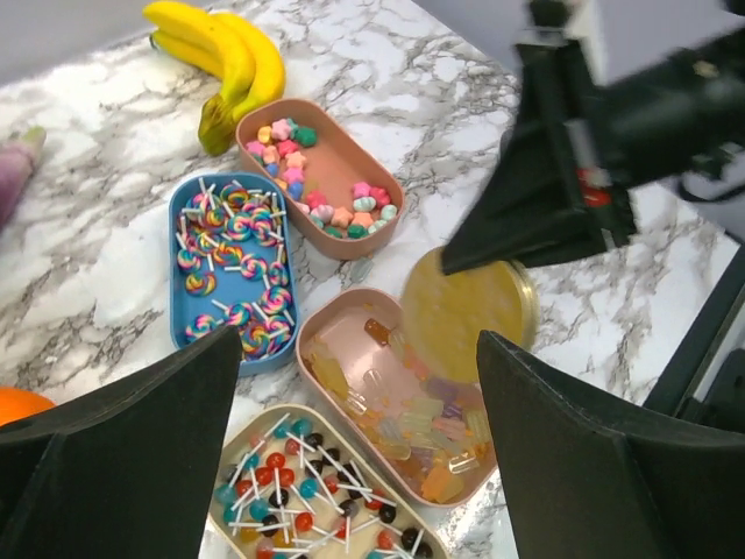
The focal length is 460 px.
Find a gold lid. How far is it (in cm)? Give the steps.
Position in the image: (448, 309)
Edge pixels: (402, 306), (535, 332)
Size in pixels = √((535 - 402)² + (332 - 306)²) = 136 px
Real size ≈ 8.2 cm
Depth = focal length · real size / size in pixels = 460 · 8.2 / 136 = 27.7 cm
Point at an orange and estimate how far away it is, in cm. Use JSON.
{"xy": [19, 404], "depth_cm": 29.9}
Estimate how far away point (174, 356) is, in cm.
11.7
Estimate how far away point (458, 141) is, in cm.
56.4
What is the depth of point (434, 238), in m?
0.492
